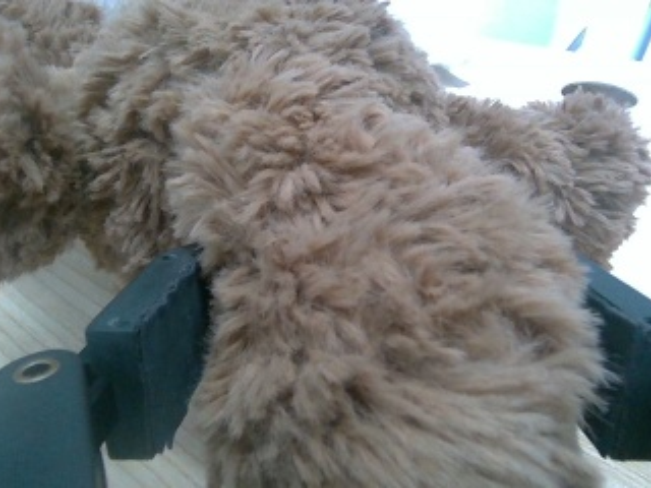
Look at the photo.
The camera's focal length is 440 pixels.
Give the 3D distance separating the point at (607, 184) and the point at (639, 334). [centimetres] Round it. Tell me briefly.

Around 10cm, point to point.

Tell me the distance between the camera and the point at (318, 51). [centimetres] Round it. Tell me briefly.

It's roughly 9cm from the lens.

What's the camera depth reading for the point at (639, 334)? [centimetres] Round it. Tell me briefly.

6cm, roughly.

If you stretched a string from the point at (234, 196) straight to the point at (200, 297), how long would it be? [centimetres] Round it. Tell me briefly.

approx 2cm

